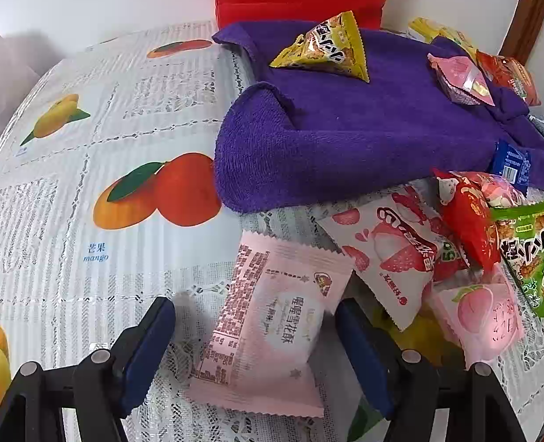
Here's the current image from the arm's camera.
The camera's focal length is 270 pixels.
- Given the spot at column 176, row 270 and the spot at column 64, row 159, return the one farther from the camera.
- the spot at column 64, row 159
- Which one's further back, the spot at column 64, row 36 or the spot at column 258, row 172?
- the spot at column 64, row 36
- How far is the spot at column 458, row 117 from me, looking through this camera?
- 21.8cm
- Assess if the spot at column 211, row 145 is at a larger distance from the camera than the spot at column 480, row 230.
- yes
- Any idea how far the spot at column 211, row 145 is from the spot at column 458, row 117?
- 24.4cm
